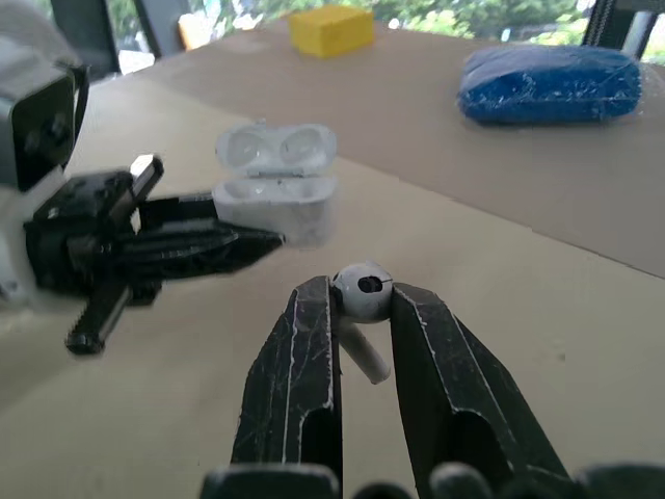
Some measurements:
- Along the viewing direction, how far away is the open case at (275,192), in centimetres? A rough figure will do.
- 17 cm
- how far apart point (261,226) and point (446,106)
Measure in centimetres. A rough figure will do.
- 35 cm
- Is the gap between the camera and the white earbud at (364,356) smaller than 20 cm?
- yes
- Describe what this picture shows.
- A black gripper holds a white earbud over a tan tabletop while another gripper holds an open white case, with a yellow block and a blue plastic-wrapped package farther back.
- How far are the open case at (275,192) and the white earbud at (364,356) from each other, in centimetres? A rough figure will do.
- 9 cm
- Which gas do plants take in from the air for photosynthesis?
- Carbon dioxide
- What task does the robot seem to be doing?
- Putting an earbud in its case
